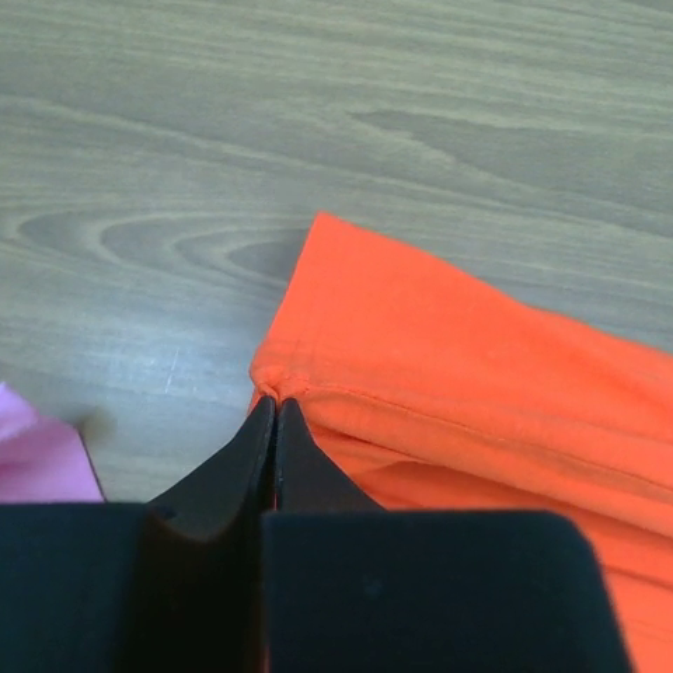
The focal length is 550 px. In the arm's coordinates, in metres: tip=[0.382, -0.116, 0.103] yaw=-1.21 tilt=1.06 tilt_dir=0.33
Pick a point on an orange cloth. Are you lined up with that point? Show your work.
Orange cloth: pixel (454, 396)
Spot straight below the gripper: (273, 424)
Gap right in the picture ≈ 0.065 m
Gap up in the picture ≈ 0.009 m
Picture right, in the arm's axes = (cos(yaw), sin(yaw)) = (cos(-1.21), sin(-1.21)) = (0.353, -0.936)
Picture up, in the arm's axes = (-sin(yaw), cos(yaw)) = (0.936, 0.353)
Move = gap right × picture right + gap up × picture up = 0.065 × (0.353, -0.936) + 0.009 × (0.936, 0.353) = (0.031, -0.058) m
Target = tip + move = (0.382, -0.116) + (0.031, -0.058) = (0.413, -0.174) m
Distance to move = √(0.031² + (-0.058)²) = 0.066 m
Lined up (within 0.02 m)? 0.066 ≥ 0.02, so no
